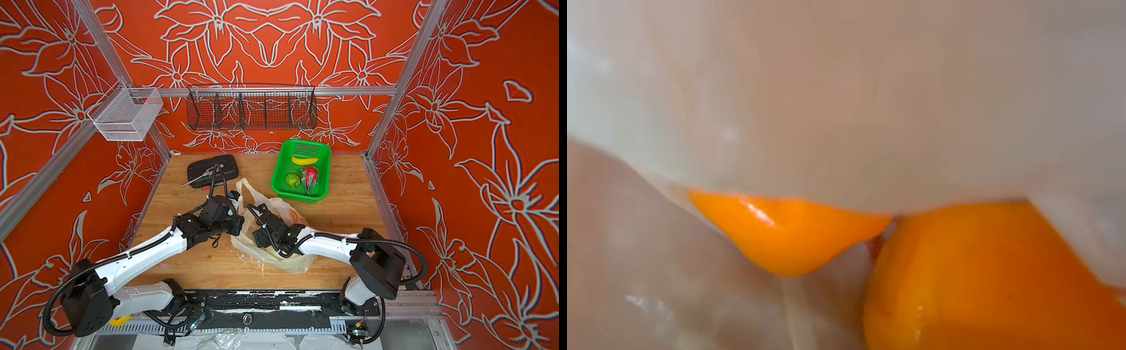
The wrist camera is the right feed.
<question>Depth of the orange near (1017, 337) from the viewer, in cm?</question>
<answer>13.6</answer>
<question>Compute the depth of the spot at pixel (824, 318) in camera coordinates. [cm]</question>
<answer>17.0</answer>
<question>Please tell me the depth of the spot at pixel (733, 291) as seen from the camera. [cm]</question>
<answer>16.3</answer>
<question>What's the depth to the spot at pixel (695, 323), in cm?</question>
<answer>15.8</answer>
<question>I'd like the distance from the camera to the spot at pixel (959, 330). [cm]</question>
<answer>13.4</answer>
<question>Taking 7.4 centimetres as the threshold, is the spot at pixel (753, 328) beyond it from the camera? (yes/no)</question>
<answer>yes</answer>
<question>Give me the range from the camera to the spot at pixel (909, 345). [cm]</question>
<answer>13.4</answer>
